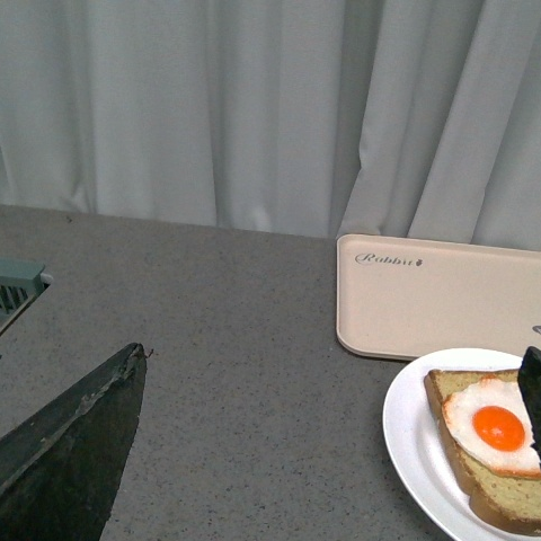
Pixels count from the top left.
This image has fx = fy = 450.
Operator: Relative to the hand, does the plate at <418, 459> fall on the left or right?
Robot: right
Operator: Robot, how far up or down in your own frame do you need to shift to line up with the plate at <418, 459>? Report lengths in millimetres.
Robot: down 251
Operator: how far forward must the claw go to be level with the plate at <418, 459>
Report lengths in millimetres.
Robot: 168
